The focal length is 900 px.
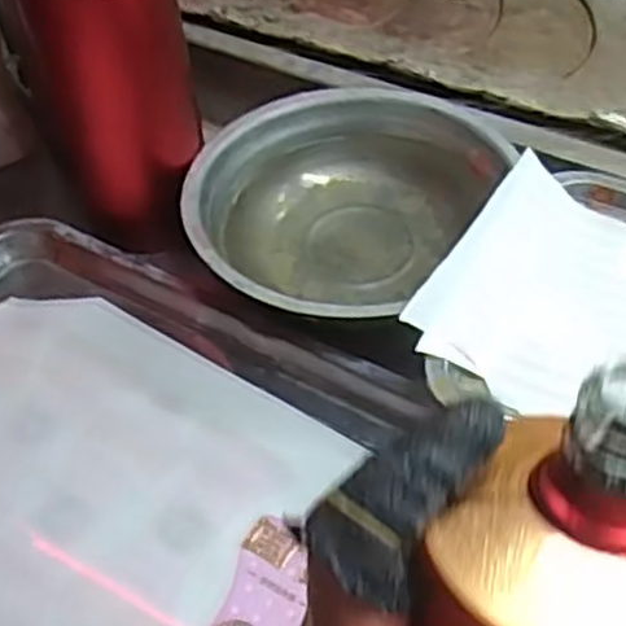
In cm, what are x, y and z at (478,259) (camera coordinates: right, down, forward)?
(8.6, -2.8, 46.6)

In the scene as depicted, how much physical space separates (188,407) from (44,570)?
0.112 meters

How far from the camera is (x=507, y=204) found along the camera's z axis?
498 millimetres

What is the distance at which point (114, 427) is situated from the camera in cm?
50.2

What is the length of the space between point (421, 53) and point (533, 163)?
0.626ft

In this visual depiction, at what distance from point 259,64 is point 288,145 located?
3.97 inches

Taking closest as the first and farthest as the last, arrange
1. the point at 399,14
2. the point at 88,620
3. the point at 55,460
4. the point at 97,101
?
the point at 88,620, the point at 55,460, the point at 97,101, the point at 399,14

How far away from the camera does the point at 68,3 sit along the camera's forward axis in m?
0.506

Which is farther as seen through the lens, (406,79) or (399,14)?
(399,14)

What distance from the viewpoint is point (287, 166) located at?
0.591 meters

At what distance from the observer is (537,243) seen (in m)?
0.481

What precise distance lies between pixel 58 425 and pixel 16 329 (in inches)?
2.95

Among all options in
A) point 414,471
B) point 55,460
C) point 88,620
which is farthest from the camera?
point 55,460

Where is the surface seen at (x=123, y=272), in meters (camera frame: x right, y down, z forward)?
(-0.114, -0.024, 0.561)

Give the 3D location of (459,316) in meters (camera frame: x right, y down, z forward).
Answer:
(0.072, 0.002, 0.443)

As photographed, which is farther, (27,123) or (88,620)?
(27,123)

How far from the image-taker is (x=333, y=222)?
58.3cm

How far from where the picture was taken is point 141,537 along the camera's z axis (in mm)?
454

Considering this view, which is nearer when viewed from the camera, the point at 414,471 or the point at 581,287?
the point at 414,471

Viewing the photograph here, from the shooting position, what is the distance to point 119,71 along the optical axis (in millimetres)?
532

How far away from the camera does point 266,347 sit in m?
0.513

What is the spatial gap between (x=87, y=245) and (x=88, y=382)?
10.0 centimetres

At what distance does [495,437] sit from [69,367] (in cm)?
37.4
